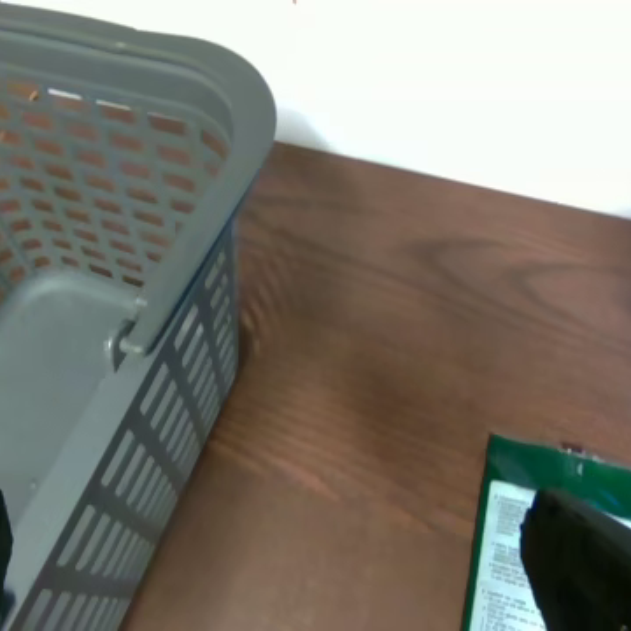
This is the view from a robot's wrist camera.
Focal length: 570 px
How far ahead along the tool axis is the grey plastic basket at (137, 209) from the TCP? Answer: Around 0.337m.
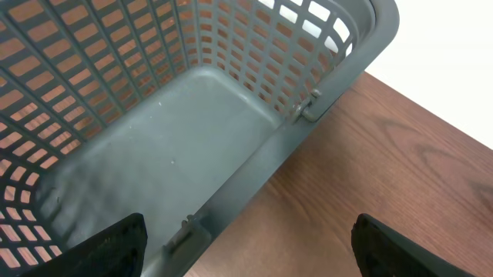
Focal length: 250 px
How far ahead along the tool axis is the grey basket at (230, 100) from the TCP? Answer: Around 0.375m.
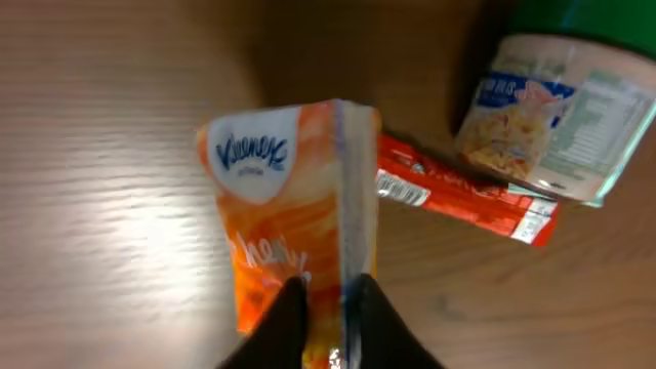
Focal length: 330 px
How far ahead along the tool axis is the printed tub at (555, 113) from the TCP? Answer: Around 0.062m.
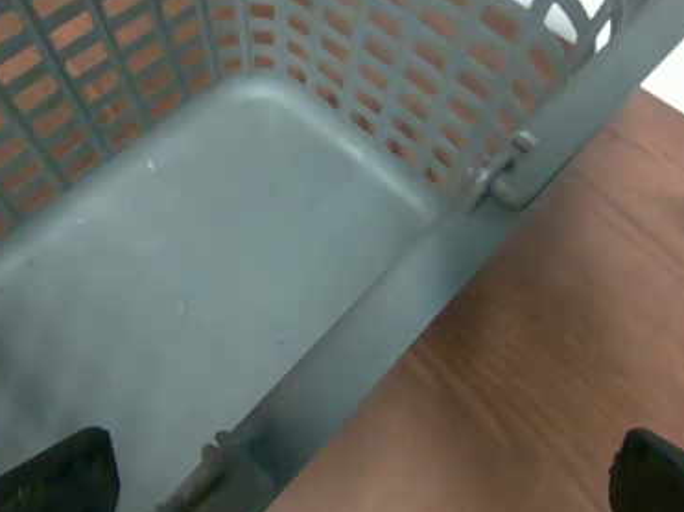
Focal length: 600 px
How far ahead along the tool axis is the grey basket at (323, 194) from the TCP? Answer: Around 0.350m.
